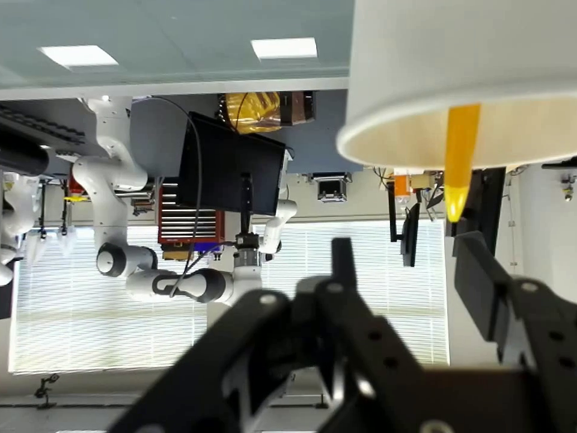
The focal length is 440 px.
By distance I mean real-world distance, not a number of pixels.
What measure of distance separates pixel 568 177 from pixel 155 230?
15.245 feet

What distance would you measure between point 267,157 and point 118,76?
81.08 inches

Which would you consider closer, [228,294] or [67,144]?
[228,294]

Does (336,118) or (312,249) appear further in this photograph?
(312,249)

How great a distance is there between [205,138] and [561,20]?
6.510ft

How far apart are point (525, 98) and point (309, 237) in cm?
565.4

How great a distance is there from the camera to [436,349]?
5.14 metres

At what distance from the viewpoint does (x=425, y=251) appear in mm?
5284

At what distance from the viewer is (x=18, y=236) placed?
169.50 inches

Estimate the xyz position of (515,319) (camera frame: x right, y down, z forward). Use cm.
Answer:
(5.6, 2.5, 10.4)

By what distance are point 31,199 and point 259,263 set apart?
357.5 cm

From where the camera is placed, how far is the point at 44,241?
5969 mm

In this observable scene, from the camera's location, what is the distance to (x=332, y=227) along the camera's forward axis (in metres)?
5.66

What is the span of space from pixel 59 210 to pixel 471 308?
258.55 inches

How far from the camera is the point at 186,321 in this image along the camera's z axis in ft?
18.28

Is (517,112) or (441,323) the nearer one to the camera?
(517,112)

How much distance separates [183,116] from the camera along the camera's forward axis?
223.5 centimetres

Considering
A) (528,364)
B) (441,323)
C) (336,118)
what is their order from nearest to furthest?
(528,364), (336,118), (441,323)

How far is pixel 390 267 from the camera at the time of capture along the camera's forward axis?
212.82 inches

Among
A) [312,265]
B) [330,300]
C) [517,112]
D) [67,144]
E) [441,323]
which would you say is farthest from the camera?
[312,265]

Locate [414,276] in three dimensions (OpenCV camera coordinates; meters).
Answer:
(1.545, 0.734, 5.300)

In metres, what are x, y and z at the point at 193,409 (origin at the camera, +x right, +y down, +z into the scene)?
(-0.018, 0.036, 0.084)

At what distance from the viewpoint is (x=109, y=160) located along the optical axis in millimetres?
1744
